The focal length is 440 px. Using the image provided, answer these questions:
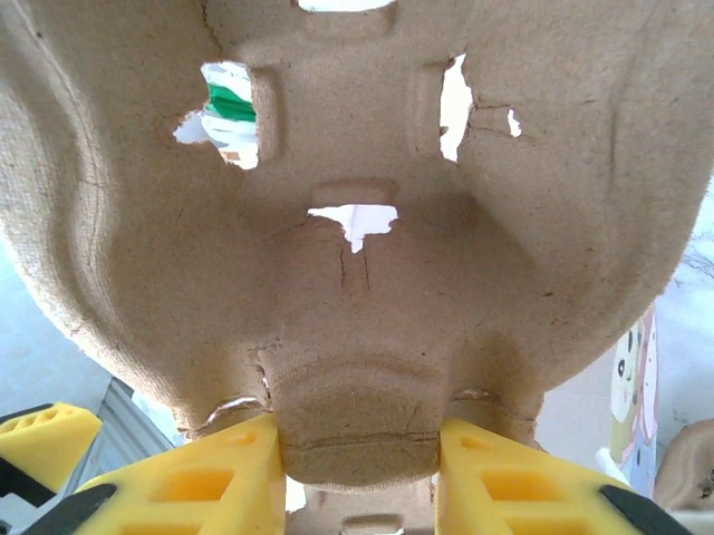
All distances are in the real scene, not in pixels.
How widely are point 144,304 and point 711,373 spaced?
399mm

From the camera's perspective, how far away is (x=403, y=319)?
89 mm

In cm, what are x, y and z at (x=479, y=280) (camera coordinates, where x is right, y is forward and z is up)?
(2.6, 9.2, -0.2)

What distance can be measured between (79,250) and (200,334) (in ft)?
0.085

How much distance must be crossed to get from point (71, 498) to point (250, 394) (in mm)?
36

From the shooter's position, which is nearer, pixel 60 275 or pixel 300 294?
pixel 60 275

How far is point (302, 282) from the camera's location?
0.303 ft

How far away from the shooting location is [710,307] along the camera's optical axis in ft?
1.094

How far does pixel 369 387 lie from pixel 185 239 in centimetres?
4.4

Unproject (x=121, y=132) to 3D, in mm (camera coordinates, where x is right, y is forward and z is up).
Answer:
(-37, 68, 22)

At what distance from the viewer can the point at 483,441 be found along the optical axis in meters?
0.078

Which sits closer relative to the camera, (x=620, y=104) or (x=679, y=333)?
(x=620, y=104)

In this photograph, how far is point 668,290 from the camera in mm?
351

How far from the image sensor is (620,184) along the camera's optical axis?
70 millimetres

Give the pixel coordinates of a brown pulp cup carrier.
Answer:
(357,223)

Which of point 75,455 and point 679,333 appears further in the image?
point 679,333

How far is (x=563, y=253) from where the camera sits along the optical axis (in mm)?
80

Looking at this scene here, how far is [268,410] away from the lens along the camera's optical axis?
0.296ft
